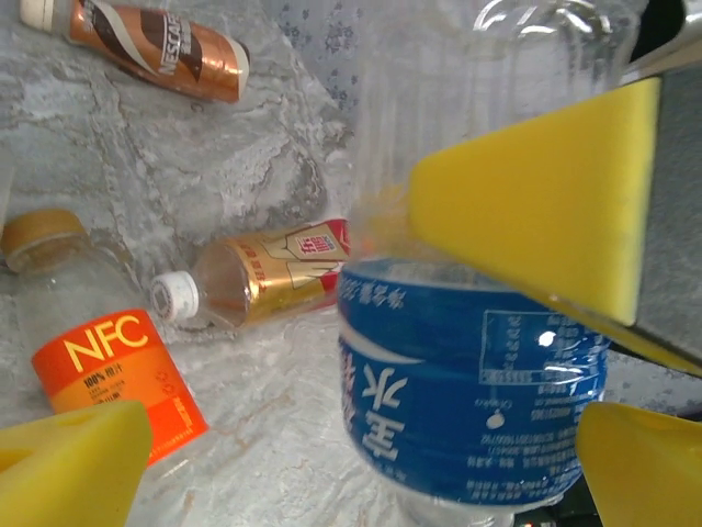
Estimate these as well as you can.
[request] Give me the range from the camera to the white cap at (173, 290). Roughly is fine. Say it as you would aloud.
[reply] twenty-six centimetres
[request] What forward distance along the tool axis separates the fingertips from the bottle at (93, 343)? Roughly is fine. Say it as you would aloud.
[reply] ten centimetres
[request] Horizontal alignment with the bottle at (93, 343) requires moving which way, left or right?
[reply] left
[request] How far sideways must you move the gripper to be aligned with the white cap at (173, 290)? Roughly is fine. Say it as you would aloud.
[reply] eleven centimetres to the left
